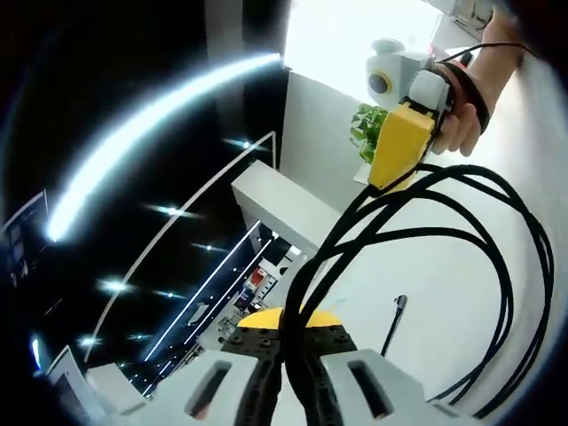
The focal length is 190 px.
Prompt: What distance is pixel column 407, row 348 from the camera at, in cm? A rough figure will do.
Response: about 12 cm

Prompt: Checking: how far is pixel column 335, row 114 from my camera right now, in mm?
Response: about 2480 mm

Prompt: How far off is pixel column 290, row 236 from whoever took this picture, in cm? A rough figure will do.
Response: about 315 cm

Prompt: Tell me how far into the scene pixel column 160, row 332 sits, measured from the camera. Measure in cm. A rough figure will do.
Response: about 355 cm

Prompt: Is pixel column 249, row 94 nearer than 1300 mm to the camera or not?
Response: nope

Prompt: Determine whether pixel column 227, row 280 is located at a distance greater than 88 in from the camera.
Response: yep

